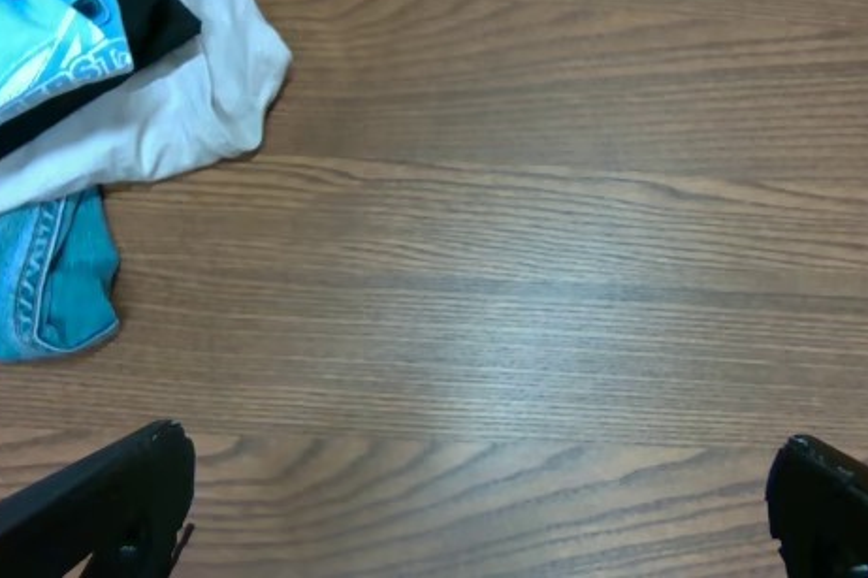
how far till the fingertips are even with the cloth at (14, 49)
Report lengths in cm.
19.2 centimeters
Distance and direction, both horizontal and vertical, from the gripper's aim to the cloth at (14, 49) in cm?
left: 19.8 centimeters, then up: 3.2 centimeters
